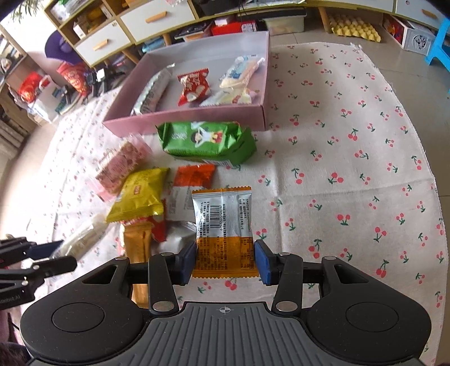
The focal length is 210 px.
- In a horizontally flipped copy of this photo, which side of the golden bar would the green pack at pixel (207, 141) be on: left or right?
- Left
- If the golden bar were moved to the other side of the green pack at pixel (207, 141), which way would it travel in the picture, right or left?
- Right
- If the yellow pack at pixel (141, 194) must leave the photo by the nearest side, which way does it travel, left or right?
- Left
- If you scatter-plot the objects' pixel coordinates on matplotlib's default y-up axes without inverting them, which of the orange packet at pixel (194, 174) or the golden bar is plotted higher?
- The golden bar
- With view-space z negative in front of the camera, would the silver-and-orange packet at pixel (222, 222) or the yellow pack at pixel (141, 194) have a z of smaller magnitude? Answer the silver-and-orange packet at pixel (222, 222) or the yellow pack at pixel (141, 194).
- The silver-and-orange packet
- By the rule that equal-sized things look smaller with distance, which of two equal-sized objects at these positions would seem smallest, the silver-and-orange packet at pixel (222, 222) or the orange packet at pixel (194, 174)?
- The orange packet
